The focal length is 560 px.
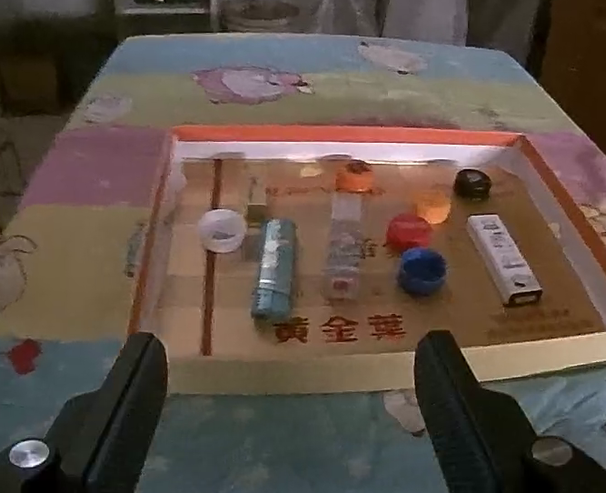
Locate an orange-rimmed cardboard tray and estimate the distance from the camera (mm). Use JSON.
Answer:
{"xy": [397, 366], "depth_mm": 272}

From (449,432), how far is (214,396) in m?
0.200

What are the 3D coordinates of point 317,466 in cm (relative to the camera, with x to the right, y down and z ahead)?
(0.7, 10.5, 25.3)

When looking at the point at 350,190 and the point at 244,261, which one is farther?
the point at 350,190

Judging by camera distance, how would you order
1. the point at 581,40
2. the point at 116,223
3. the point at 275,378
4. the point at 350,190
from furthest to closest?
the point at 581,40
the point at 350,190
the point at 116,223
the point at 275,378

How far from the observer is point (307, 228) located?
0.387 m

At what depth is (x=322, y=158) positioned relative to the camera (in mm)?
453

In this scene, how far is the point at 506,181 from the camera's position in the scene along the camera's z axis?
0.445 m

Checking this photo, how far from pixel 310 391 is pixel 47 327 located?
156 mm

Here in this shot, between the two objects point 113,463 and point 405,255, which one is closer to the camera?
point 113,463

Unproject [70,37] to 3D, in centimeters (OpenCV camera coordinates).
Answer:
(-86.4, -75.8, 183.5)

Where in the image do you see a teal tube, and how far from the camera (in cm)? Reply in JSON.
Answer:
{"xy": [274, 270], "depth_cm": 33.4}

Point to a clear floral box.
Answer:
[344,247]

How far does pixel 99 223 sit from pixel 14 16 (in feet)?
6.087

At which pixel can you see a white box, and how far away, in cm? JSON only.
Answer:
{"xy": [503, 259], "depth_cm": 35.3}

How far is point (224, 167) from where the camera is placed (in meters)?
0.440

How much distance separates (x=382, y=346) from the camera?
1.019ft

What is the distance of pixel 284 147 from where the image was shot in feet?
1.460

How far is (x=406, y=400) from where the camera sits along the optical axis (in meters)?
0.283

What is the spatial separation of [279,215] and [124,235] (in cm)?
11.0

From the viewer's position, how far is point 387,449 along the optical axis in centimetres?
26.1
